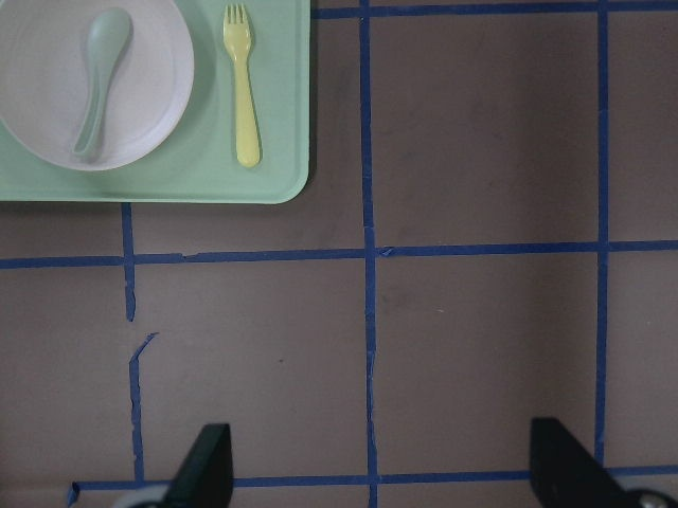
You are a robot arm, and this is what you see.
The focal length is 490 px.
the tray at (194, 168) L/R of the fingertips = Left
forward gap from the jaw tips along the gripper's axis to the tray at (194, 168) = 342 millimeters
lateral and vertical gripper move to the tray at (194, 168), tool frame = 162 millimeters to the left and 110 millimeters up
